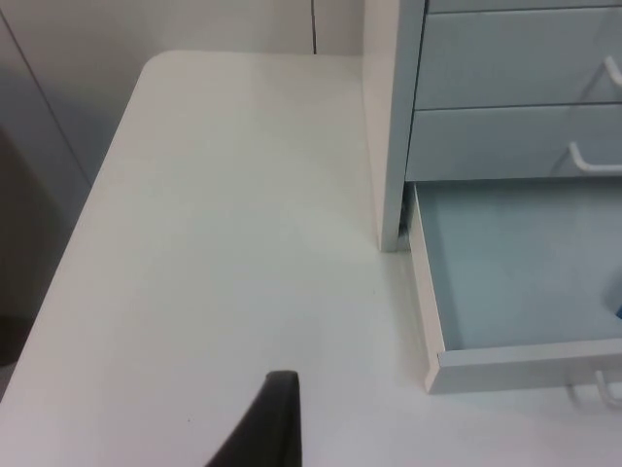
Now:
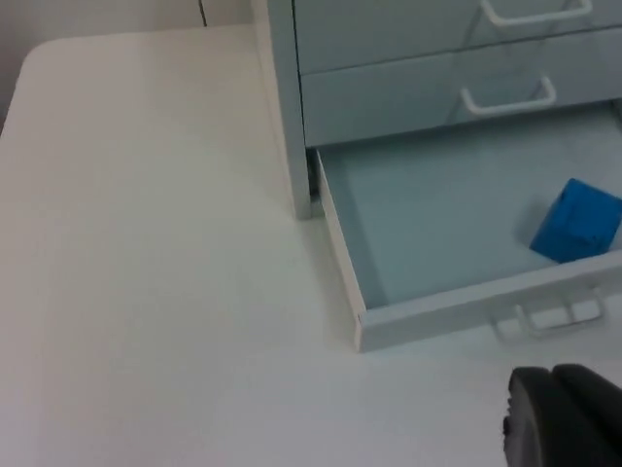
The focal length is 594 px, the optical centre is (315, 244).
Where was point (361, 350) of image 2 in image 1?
[431, 392]
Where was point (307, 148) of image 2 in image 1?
[406, 182]
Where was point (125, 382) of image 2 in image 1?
[197, 381]
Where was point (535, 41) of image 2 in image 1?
out of view
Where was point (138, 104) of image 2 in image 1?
[243, 119]
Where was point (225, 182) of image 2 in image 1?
[316, 204]
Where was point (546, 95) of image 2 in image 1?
out of view
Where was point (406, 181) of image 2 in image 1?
[497, 228]
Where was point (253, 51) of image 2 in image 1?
[357, 82]
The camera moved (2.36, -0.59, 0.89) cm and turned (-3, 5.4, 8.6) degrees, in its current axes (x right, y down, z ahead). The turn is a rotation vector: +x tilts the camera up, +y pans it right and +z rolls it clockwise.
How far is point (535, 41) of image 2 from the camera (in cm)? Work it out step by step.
In image 1: out of view, so can't triangulate
Depth ~ 42.8 cm
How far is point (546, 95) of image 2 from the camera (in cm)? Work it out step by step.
In image 1: out of view, so can't triangulate
Depth ~ 46.2 cm
